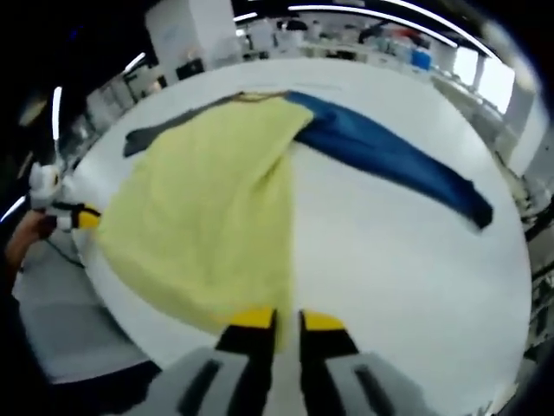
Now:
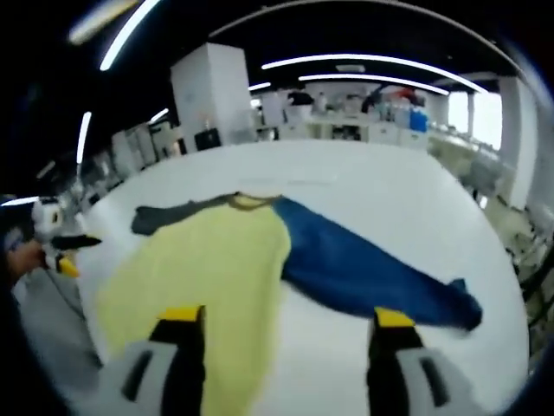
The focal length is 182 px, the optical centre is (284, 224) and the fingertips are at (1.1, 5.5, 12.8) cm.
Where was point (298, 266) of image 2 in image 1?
[316, 132]
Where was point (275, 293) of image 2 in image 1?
[292, 152]
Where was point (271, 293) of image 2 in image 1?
[288, 154]
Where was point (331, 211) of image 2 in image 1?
[343, 102]
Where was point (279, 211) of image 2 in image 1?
[289, 100]
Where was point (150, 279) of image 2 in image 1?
[153, 182]
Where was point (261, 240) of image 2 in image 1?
[275, 119]
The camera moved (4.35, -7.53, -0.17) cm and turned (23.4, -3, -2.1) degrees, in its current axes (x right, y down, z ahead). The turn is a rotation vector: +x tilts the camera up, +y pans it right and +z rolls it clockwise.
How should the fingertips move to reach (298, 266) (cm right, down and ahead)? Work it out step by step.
Match in image 1: (316, 132)
Lens distortion: too large to triangulate
Estimated depth: about 23.4 cm
Right of the camera: about 1.8 cm
Down from the camera: about 5.6 cm
From the fingertips = (right, down, depth) - fingertips = (1.8, 5.6, 23.4) - (1.1, 5.5, 12.8) = (0.7, 0.1, 10.6) cm
Between the fingers? no
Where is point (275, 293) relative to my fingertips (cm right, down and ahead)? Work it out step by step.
Match in image 1: (292, 152)
Lens distortion: too large to triangulate
Estimated depth: about 21.0 cm
Right of the camera: about -1.0 cm
Down from the camera: about 8.4 cm
From the fingertips = (right, down, depth) - fingertips = (-1.0, 8.4, 21.0) - (1.1, 5.5, 12.8) = (-2.1, 2.9, 8.2) cm
Between the fingers? no
